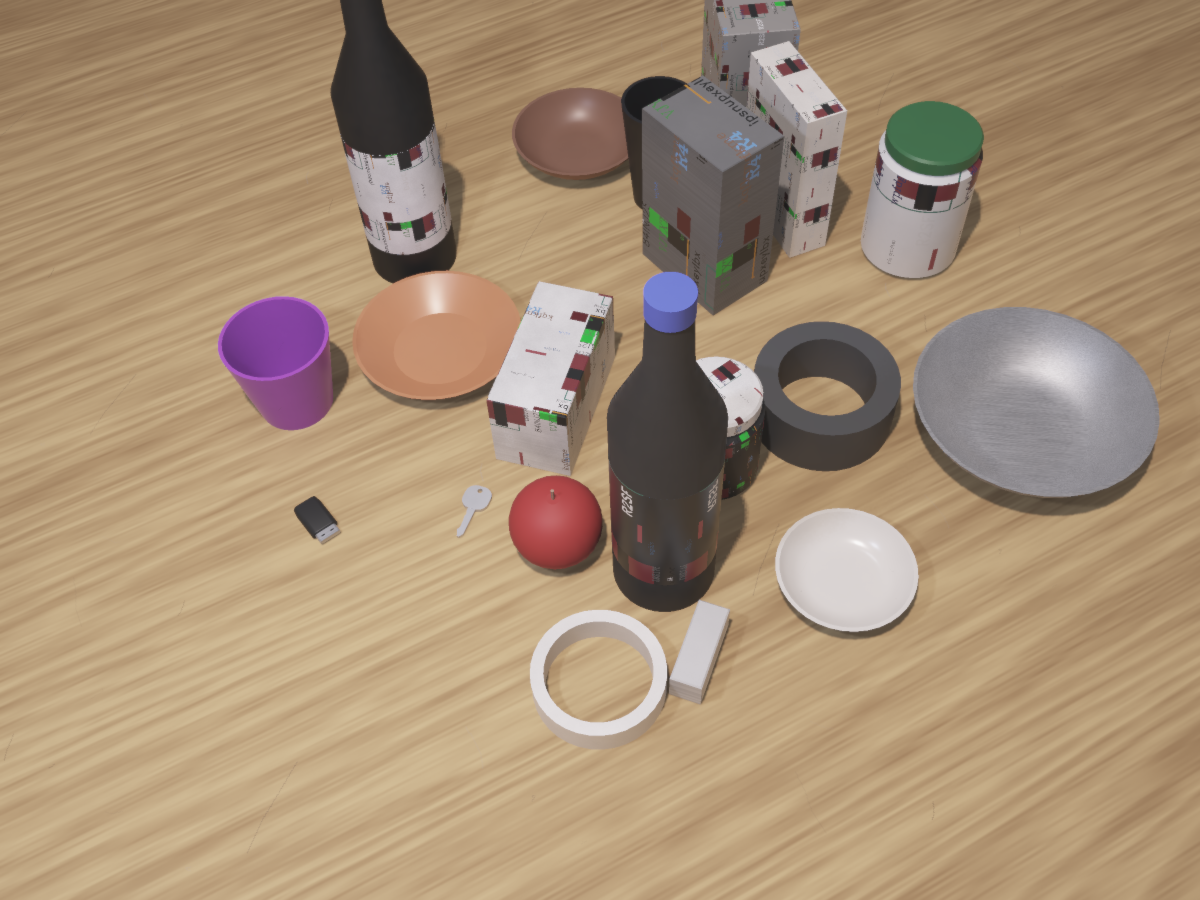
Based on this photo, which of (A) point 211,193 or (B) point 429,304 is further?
(A) point 211,193

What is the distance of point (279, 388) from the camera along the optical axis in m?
0.958

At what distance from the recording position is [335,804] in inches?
32.96

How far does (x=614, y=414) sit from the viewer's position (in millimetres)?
773

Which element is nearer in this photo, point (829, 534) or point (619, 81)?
point (829, 534)

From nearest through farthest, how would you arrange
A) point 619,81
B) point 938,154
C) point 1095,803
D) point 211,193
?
point 1095,803
point 938,154
point 211,193
point 619,81

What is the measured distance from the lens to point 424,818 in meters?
0.830

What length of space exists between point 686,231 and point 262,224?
15.86 inches

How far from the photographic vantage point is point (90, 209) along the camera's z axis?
1.176 meters

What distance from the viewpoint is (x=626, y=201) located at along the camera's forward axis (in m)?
1.162

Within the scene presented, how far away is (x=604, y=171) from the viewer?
1.147m

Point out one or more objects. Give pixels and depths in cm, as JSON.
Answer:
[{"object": "plate", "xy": [435, 334], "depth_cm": 106.9}]

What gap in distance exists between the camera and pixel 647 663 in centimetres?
89.0

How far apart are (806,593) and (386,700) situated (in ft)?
1.018

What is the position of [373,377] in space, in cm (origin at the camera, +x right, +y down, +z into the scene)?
(-18.4, -5.9, 101.9)

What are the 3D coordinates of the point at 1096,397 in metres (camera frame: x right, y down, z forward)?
(0.395, -0.042, 0.997)

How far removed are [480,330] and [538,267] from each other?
0.294 feet

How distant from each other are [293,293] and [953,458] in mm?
579
